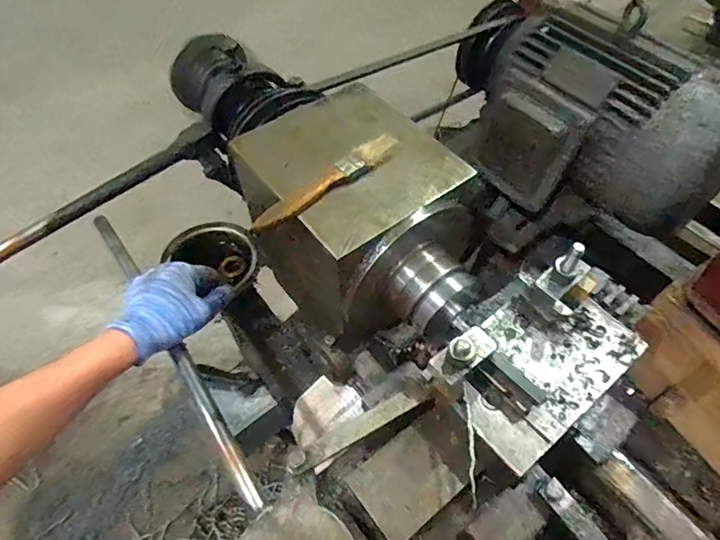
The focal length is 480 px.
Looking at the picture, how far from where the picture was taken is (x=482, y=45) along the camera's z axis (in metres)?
0.680

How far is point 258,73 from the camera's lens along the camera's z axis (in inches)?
22.18

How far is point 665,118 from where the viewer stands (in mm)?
509

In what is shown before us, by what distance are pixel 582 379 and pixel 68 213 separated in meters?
0.539

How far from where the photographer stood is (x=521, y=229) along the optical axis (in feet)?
2.139

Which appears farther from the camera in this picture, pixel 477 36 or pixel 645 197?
pixel 477 36

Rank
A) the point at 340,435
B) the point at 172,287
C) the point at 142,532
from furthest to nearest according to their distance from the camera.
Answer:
the point at 142,532 > the point at 172,287 > the point at 340,435

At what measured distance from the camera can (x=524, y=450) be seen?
0.383 meters

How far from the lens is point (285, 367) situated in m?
0.652

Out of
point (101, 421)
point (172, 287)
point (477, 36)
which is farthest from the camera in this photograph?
point (101, 421)

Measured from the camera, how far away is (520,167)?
1.974ft

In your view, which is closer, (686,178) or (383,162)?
(383,162)

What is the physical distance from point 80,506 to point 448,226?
1176 mm

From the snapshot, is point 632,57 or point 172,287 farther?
point 632,57

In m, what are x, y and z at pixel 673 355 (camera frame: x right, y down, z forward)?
(0.346, 0.094, 0.522)

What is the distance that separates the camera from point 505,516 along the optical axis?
40.3cm

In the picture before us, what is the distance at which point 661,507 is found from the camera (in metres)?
0.416

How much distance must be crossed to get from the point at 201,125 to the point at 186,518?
103.3 centimetres

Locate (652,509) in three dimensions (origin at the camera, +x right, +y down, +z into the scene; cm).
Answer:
(25.9, 21.1, 41.9)

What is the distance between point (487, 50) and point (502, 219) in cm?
24.4

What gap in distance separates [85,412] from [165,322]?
1063mm

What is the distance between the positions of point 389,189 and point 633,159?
0.301 meters

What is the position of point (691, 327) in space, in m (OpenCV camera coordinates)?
(0.347, 0.060, 0.495)
